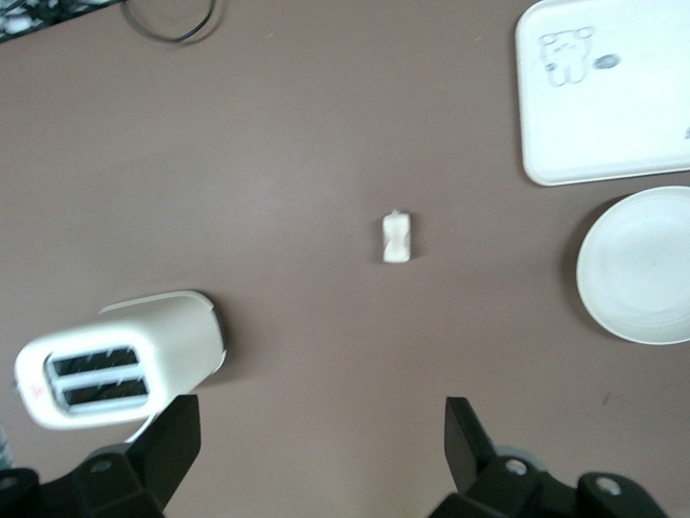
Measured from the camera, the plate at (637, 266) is 0.538 meters away.
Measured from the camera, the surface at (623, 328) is 0.543 meters away.
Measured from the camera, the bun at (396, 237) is 0.547 meters away.
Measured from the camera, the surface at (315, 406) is 0.653 meters away.
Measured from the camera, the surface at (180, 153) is 0.619 meters away.
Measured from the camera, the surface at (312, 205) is 0.599 meters away.
